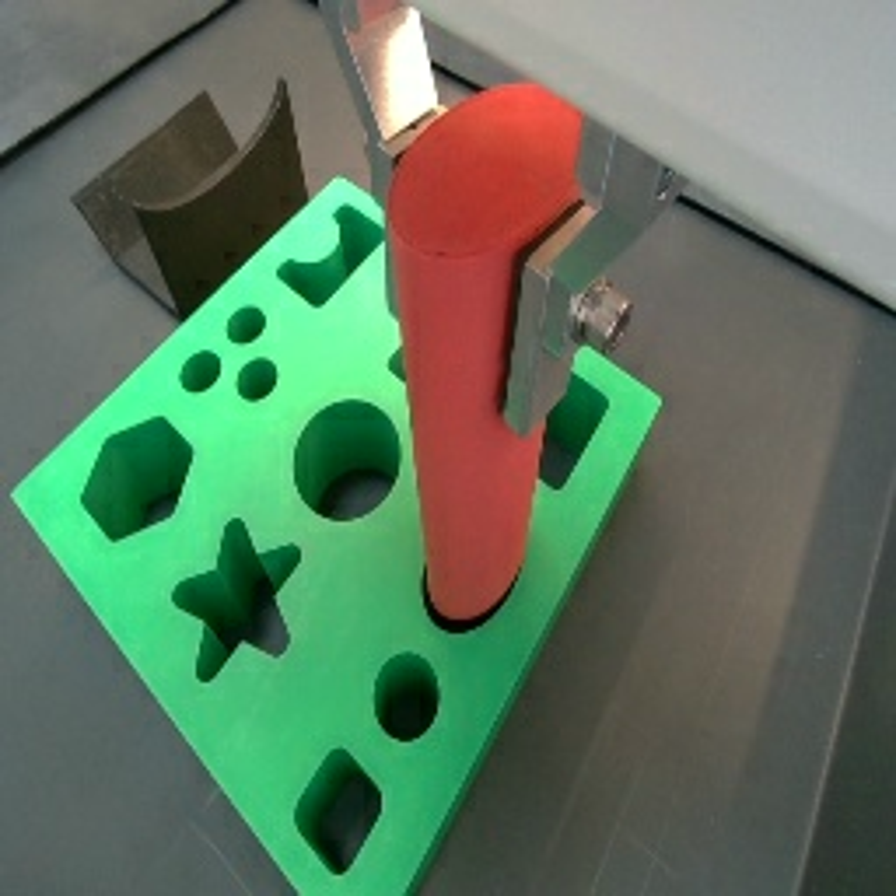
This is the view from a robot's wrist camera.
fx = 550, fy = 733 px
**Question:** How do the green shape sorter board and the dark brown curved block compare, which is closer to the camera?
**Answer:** the green shape sorter board

